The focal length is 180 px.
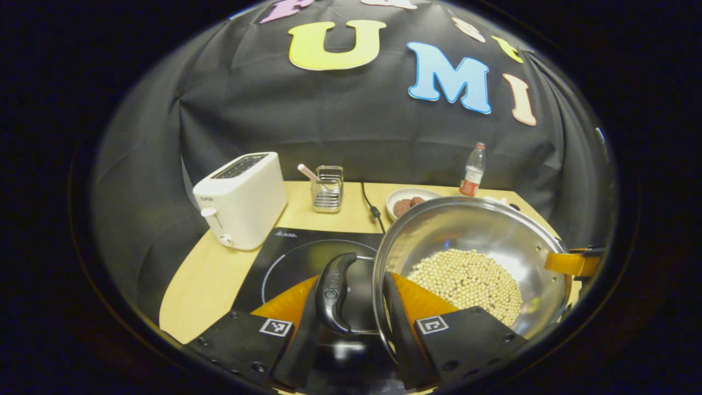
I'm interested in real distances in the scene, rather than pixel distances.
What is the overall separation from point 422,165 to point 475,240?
421 mm

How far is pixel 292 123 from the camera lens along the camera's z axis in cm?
49.0

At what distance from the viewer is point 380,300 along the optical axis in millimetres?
106

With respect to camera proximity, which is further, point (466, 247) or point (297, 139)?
point (297, 139)

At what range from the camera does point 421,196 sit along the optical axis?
522mm

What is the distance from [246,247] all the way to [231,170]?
0.19 meters

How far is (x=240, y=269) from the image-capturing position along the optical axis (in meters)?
0.27

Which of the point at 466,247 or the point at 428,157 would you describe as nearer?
the point at 466,247

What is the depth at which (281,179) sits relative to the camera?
1.436 feet

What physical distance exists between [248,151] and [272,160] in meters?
0.26

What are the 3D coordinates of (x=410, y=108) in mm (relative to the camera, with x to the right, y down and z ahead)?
(189, -336, 468)

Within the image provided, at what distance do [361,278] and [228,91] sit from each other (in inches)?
29.29

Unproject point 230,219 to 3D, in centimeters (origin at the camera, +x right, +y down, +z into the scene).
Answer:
(-22.2, 4.0, 26.4)

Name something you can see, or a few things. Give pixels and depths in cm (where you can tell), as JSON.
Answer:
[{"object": "black induction cooktop", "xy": [296, 255], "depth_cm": 26.8}, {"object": "wire utensil holder", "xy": [327, 189]}, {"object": "white toaster", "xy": [241, 197], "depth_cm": 27.2}, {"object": "steel pot", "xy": [466, 230], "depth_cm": 22.2}]

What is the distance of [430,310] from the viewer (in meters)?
0.08

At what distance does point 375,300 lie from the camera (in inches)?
4.20

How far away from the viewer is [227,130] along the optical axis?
1.554 feet

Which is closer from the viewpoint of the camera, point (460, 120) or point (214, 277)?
point (214, 277)
